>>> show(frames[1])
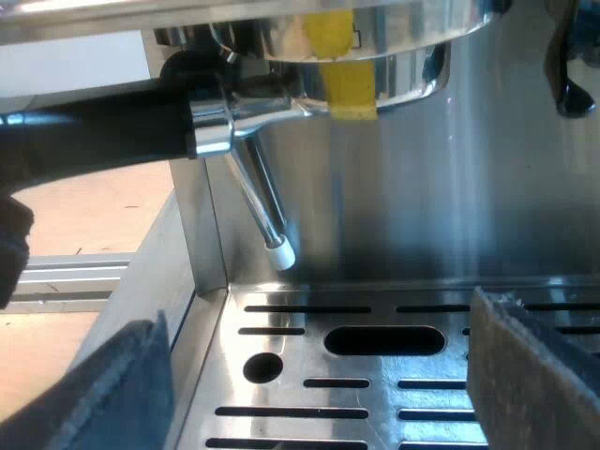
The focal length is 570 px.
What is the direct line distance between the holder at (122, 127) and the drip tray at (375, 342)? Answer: That's roughly 16.4 centimeters.
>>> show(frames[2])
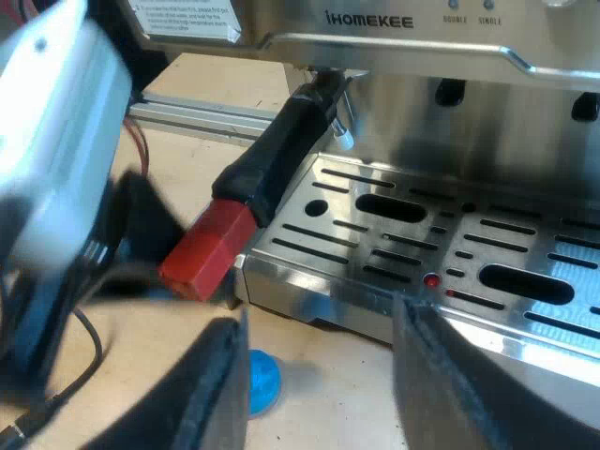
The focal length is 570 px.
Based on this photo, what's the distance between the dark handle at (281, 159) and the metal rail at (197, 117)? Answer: Estimated: 39.5 centimeters.
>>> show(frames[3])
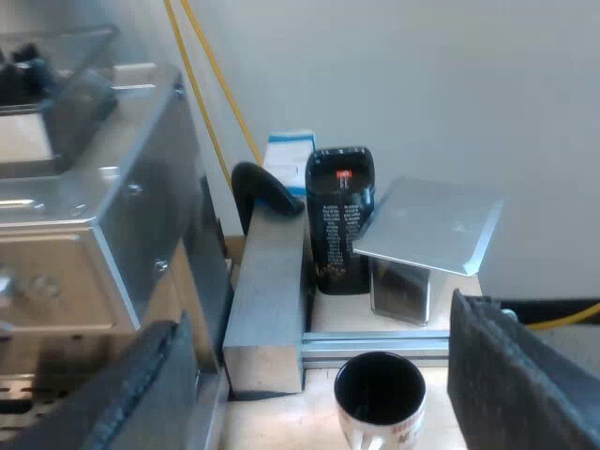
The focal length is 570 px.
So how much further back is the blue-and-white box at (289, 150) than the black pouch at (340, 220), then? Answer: Looks like 23.9 centimeters.
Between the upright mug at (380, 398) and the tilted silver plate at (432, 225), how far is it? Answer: 20.3 centimeters
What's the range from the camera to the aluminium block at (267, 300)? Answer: I'd estimate 64.5 centimeters.
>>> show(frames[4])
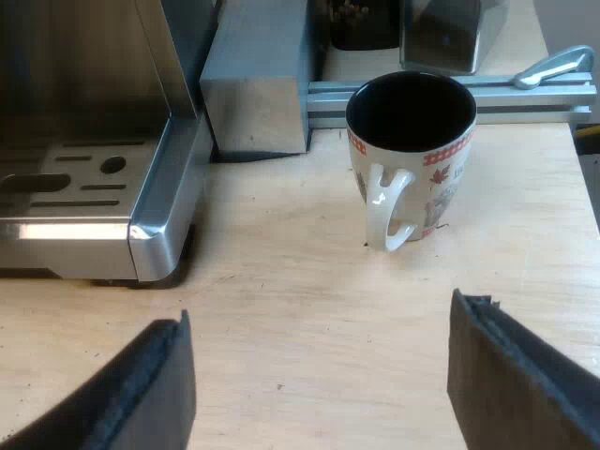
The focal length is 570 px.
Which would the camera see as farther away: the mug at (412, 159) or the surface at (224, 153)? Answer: Farther: the surface at (224, 153)
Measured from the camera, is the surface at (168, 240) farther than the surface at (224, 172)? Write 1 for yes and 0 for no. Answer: 0
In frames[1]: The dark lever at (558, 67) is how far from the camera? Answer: It's 18.3 centimeters away.
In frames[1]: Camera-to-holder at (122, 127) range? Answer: Depth: 17.4 centimeters.
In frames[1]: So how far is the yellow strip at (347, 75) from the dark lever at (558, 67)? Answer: It comes to 6.8 centimeters.
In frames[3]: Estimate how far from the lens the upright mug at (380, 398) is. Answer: Approximately 56.7 centimeters.
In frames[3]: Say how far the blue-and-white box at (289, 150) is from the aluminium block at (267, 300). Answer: roughly 34.5 centimeters
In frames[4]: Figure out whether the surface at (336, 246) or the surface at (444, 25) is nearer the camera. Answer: I'd say the surface at (336, 246).
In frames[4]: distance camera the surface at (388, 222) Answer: The camera is 35.4 centimeters from the surface at (388, 222).
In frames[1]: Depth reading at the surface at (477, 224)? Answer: 28.3 centimeters or so.
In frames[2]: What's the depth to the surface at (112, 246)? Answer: Close to 24.7 centimeters.
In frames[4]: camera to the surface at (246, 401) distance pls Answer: Roughly 35.6 centimeters from the viewpoint.
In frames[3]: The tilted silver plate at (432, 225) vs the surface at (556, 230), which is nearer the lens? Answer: It looks like the tilted silver plate at (432, 225) is nearer.
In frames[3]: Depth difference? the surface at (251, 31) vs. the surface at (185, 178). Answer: About 58.6 centimeters further away.
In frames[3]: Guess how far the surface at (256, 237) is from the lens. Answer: That's 74.3 centimeters.
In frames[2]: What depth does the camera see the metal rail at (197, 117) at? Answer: It's 67.0 centimeters away.
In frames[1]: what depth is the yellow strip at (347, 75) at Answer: The yellow strip at (347, 75) sits about 17.2 centimeters away.
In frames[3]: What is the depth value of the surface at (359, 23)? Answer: Estimated at 110.1 centimeters.
